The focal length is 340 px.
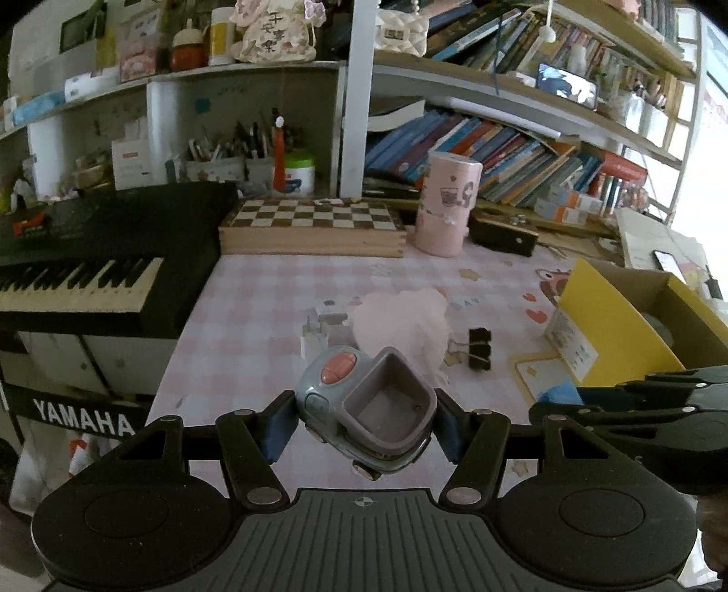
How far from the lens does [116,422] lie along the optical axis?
63.2cm

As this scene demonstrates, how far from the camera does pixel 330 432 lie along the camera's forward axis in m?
0.116

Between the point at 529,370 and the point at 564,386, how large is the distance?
0.529 feet

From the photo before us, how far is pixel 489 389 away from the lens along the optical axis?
32.0 cm

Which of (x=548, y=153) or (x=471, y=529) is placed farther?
(x=548, y=153)

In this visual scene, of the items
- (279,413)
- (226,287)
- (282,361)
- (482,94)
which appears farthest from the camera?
(482,94)

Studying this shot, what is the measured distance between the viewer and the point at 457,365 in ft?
1.132

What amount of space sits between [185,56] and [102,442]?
37.31 inches

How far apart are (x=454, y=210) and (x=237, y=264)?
33.5 centimetres

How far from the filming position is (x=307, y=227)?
1.580 ft

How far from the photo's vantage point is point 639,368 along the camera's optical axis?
239 mm

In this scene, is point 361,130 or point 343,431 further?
point 361,130

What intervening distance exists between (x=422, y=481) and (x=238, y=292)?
12.31 inches

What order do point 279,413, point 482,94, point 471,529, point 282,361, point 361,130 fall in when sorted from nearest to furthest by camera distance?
point 471,529
point 279,413
point 282,361
point 361,130
point 482,94

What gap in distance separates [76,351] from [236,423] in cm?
112.3

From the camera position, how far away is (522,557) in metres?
0.041

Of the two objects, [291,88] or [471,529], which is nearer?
[471,529]

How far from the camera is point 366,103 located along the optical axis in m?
0.500

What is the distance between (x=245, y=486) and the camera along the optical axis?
62mm

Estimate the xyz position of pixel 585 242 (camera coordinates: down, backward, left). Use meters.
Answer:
(-0.173, -0.693, -0.533)

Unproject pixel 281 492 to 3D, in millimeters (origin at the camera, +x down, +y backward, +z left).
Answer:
(37, -61, 17)

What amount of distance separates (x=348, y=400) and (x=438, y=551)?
71mm

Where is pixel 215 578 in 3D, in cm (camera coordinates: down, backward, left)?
(4.1, -3.7, 2.3)
